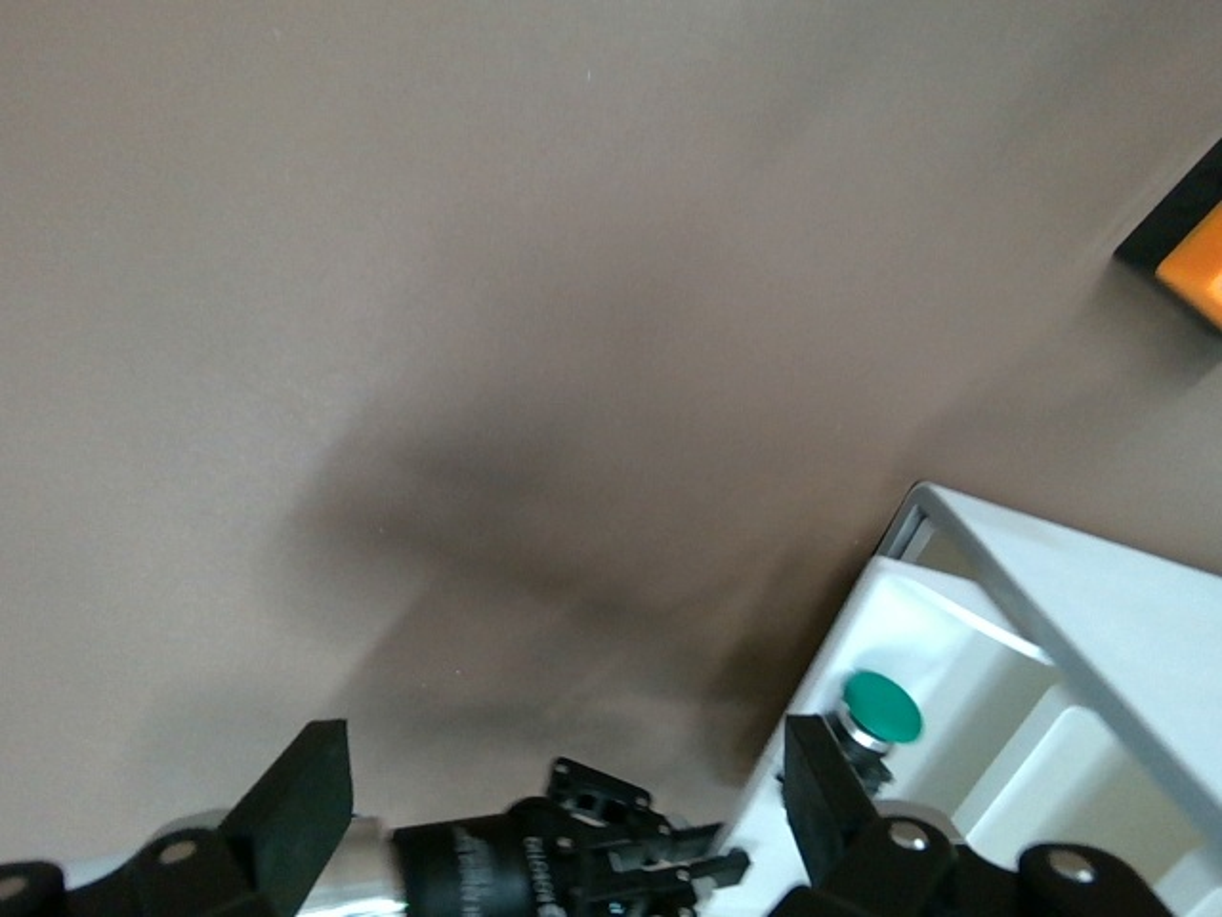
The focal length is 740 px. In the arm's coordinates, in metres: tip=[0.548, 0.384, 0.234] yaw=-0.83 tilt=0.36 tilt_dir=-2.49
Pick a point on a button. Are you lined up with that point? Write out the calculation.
Button: pixel (883, 709)
Spot straight below the gripper: (603, 368)
Offset right in the image ~ 0.135 m
Offset up in the image ~ -0.143 m
Image right, in the arm's axes = (cos(yaw), sin(yaw)) = (cos(-0.83), sin(-0.83)) = (0.675, -0.738)
Image up, in the arm's axes = (-sin(yaw), cos(yaw)) = (0.738, 0.675)
Move = offset right * image right + offset up * image up = 0.135 * (0.675, -0.738) + (-0.143) * (0.738, 0.675) = (-0.014, -0.196) m
New position = tip + move = (0.548, 0.384) + (-0.014, -0.196) = (0.534, 0.188) m
Distance to move = sqrt((-0.014)**2 + (-0.196)**2) = 0.196 m
Lined up (within 0.02 m)? 0.196 >= 0.02, so no
